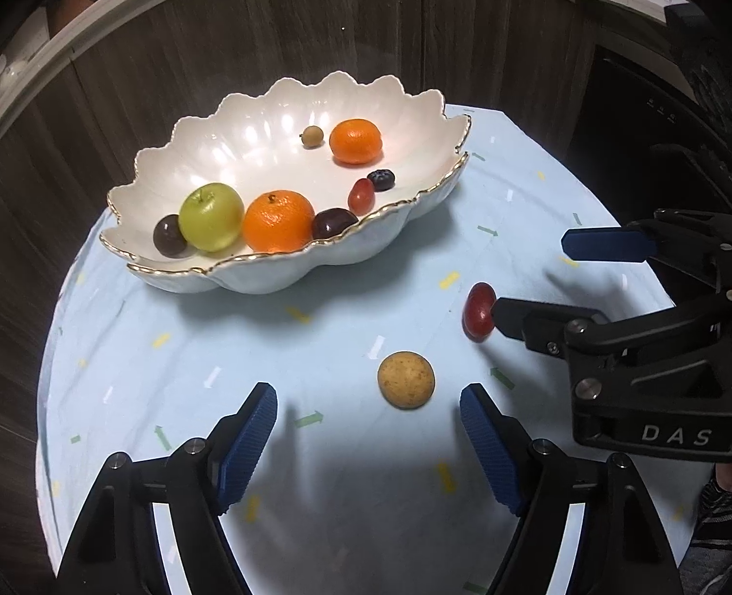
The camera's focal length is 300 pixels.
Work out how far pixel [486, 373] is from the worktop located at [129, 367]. Around 22.7 centimeters
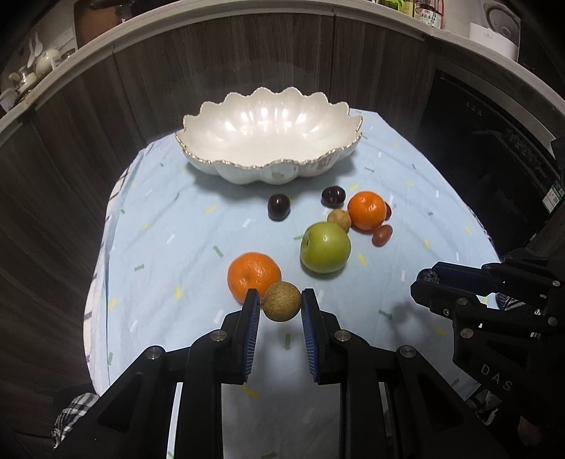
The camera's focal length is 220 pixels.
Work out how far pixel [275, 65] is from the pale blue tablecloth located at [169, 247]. Around 54.2 centimeters
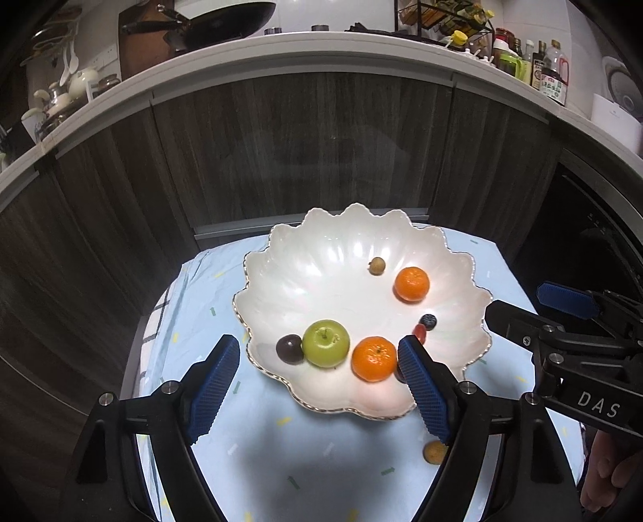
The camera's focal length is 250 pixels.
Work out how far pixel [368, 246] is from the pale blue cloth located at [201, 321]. Around 25.4 centimeters
